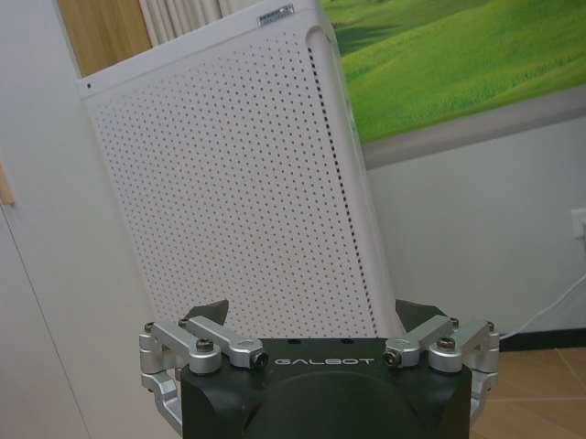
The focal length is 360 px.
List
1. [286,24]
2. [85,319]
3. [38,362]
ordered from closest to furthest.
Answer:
[286,24]
[85,319]
[38,362]

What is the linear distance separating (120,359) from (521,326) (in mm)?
1229

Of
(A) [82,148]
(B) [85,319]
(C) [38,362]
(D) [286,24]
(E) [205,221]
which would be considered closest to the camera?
(D) [286,24]

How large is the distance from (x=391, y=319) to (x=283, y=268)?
0.834 feet

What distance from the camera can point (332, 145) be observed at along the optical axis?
67.3 cm

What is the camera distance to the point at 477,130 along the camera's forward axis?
1066 millimetres

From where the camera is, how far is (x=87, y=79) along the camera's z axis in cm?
78.2

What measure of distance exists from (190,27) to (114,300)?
0.821 meters

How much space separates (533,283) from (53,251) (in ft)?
4.634

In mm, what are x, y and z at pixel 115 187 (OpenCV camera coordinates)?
(-406, -83, 816)

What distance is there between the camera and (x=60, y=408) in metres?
1.121

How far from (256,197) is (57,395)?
0.965 meters

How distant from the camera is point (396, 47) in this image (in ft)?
3.539

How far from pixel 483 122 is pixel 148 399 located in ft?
4.068

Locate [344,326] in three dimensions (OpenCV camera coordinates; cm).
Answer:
(10.3, 21.3, 74.0)

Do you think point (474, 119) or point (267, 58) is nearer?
point (267, 58)

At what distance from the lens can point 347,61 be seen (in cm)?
112.3

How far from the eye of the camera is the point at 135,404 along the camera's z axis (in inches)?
40.32

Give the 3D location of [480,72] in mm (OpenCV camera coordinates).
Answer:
(534, -434, 1031)

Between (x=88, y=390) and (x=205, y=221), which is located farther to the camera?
(x=88, y=390)

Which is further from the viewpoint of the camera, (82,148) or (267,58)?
(82,148)

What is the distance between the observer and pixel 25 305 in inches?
41.54

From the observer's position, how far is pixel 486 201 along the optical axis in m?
1.104
